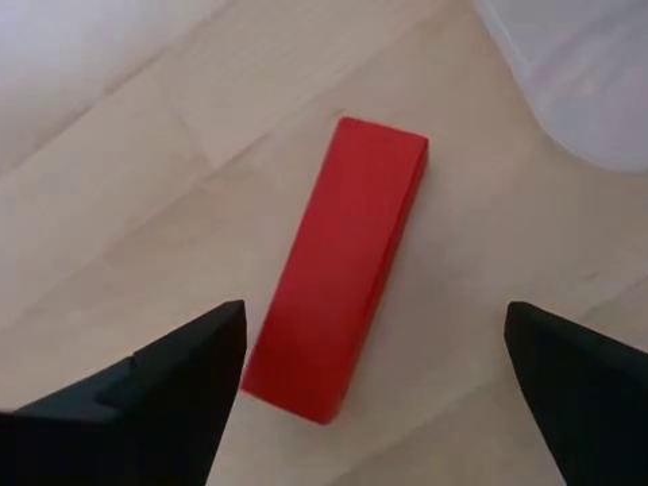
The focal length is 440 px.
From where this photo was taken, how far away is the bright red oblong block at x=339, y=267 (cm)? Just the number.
11.2
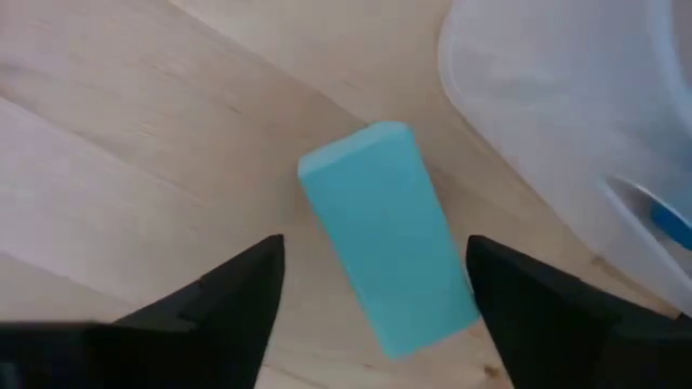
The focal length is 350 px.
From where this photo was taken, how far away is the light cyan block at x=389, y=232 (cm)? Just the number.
9.3
